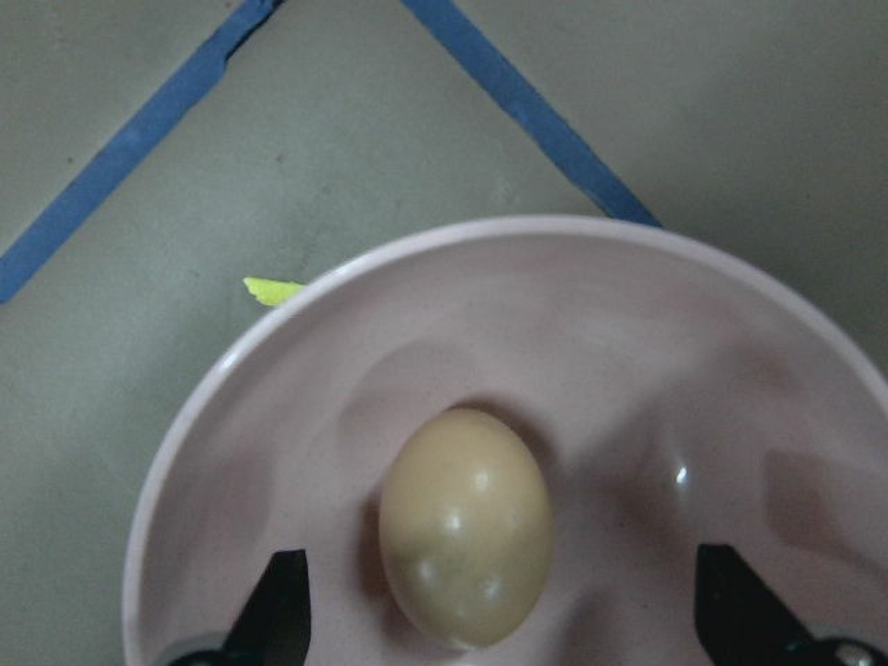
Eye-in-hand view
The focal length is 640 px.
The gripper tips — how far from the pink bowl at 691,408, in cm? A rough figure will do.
6
